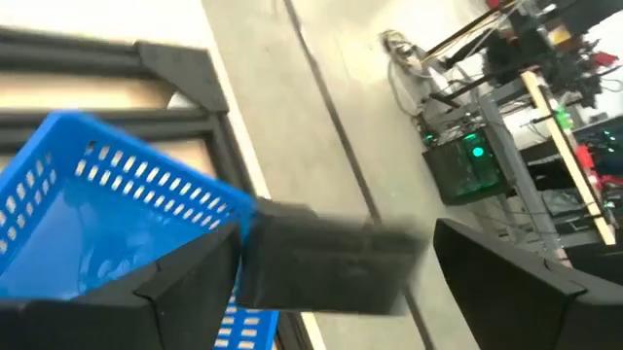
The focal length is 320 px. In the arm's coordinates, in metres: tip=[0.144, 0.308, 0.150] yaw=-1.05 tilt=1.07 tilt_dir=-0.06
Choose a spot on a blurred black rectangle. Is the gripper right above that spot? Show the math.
Blurred black rectangle: at (330, 264)
Where the gripper would land: (342, 233)
Gap right in the image ≈ -0.012 m
Gap up in the image ≈ -0.014 m
Image right, in the arm's axes = (cos(yaw), sin(yaw)) = (cos(-1.05), sin(-1.05)) = (0.498, -0.867)
Image up, in the arm's axes = (-sin(yaw), cos(yaw)) = (0.867, 0.498)
Move = gap right × image right + gap up × image up = -0.012 × (0.498, -0.867) + (-0.014) × (0.867, 0.498) = (-0.018, 0.003) m
Goal = tip + move = (0.144, 0.308) + (-0.018, 0.003) = (0.126, 0.311) m
Length of the move = √((-0.018)² + 0.003²) = 0.018 m
Lined up (within 0.02 m)? 0.018 < 0.02, so yes
